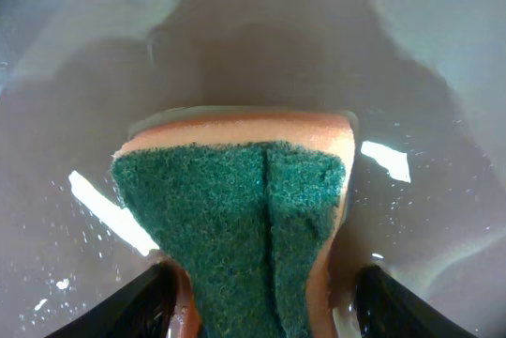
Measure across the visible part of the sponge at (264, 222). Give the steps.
Actual size ≈ 4.7 cm
Edges: (139, 222), (339, 222)
Apparent size = 339 - 139 = 200 px
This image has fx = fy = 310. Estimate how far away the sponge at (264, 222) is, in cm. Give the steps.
Depth = focal length · actual size / apparent size = 310 · 4.7 / 200 = 7.3 cm
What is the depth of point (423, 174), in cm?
8.8
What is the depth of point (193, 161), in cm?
6.6
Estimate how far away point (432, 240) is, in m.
0.09
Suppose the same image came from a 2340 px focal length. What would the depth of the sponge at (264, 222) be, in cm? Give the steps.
Depth = focal length · actual size / apparent size = 2340 · 4.7 / 200 = 55.0 cm
